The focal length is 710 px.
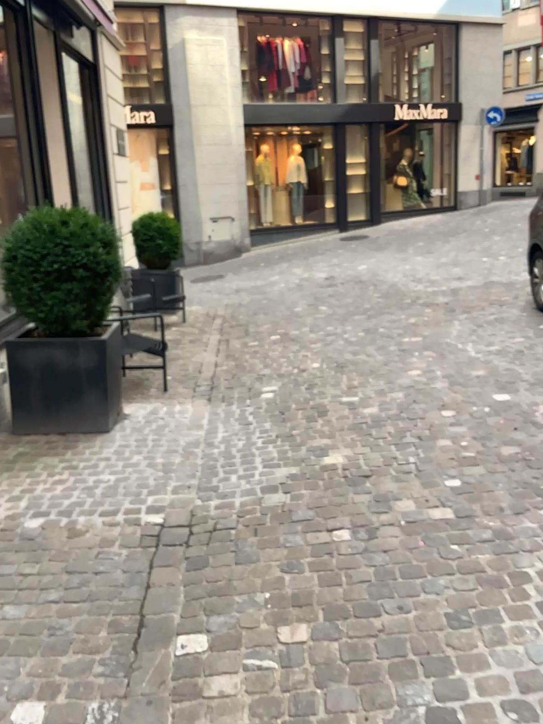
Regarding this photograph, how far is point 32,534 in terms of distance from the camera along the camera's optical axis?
3094 millimetres

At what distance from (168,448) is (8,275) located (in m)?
1.43

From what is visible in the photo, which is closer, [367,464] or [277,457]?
[367,464]

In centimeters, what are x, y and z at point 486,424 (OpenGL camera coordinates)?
(119, -35, -396)

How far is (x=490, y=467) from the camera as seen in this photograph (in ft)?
11.1

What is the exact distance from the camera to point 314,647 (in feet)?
7.34

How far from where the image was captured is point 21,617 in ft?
8.18

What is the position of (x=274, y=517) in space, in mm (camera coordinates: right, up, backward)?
(13, -674, -3125)

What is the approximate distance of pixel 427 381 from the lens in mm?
4863

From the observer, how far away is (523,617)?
2.27m

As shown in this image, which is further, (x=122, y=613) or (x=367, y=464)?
(x=367, y=464)

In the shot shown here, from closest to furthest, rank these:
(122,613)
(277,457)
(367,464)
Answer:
(122,613), (367,464), (277,457)

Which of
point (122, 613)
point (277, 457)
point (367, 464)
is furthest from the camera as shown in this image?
point (277, 457)

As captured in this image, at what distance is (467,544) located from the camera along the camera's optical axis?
2723 mm

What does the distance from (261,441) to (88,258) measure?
1.52 m

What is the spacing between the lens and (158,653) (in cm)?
228

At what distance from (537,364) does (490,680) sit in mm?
3247

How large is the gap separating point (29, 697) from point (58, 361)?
250 centimetres

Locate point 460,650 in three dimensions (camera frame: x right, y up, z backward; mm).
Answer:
(561, -855, -2151)

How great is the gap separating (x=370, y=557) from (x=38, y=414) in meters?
2.56

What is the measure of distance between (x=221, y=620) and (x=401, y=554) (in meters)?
0.72

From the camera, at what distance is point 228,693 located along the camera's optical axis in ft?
6.86
